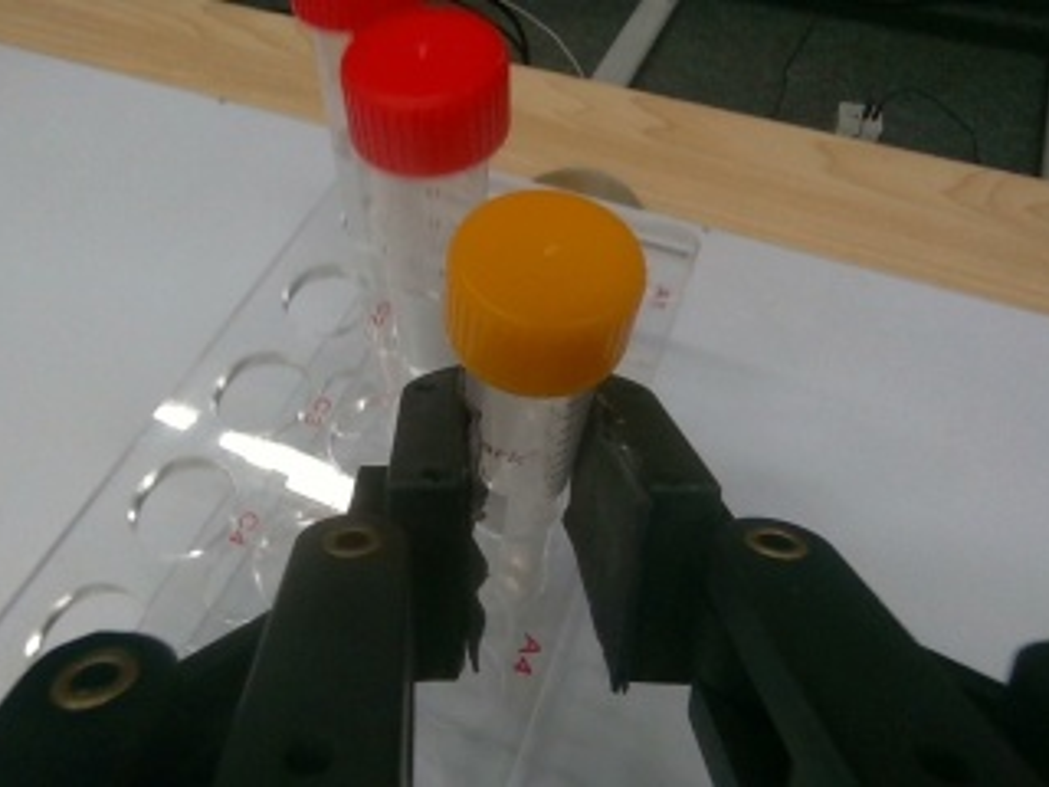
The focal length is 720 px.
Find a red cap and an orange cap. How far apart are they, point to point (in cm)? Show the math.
Red cap: pixel (424, 63), depth ≈ 8.4 cm
Orange cap: pixel (545, 257), depth ≈ 6.2 cm
Offset in the image plane ≈ 2.9 cm
Depth offset = 8.4 − 6.2 = 2.2 cm
Total distance = √(offset in the image plane² + depth offset²) = √(2.9² + 2.2²) = 3.6 cm
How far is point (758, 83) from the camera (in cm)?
130.6
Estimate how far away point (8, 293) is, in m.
0.239
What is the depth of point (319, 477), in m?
0.195
